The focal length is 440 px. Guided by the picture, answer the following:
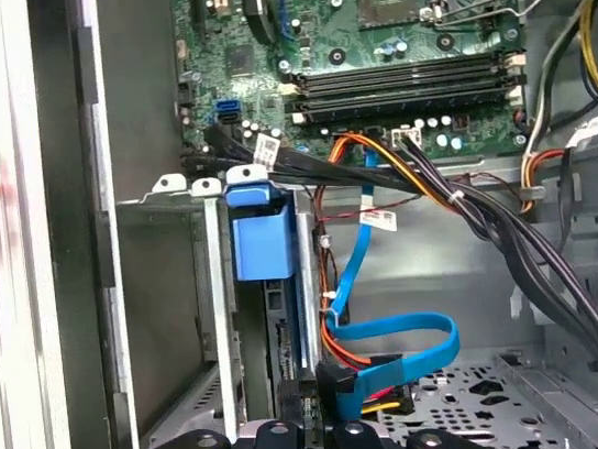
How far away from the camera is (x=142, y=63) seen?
0.849ft

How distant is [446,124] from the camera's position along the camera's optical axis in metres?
0.309

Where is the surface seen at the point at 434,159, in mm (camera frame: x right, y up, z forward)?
(95, 46, 311)

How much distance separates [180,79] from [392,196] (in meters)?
0.181

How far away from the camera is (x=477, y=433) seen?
22.4 cm

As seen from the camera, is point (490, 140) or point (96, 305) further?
point (490, 140)

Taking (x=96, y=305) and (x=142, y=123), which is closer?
(x=96, y=305)

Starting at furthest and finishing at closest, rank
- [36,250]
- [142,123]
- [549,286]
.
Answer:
[36,250]
[142,123]
[549,286]

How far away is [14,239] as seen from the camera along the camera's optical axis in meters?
0.367

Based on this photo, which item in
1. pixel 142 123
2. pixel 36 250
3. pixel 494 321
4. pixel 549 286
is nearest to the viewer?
pixel 549 286

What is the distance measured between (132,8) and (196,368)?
240 millimetres

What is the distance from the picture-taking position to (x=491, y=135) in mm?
308

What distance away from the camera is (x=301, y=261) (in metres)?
0.191

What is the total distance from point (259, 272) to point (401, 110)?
0.573 feet

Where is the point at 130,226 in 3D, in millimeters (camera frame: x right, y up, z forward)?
(-91, -1, 232)

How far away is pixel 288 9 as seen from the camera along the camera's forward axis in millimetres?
320

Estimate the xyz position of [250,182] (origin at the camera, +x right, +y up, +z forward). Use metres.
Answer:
(-0.021, 0.018, 0.183)

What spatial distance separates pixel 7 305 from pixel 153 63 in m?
0.255

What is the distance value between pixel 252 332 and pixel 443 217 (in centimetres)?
19.7

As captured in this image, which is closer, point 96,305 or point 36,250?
point 96,305

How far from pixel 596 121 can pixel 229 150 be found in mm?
201

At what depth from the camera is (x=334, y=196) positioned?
32.9 cm

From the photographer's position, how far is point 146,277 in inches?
9.76
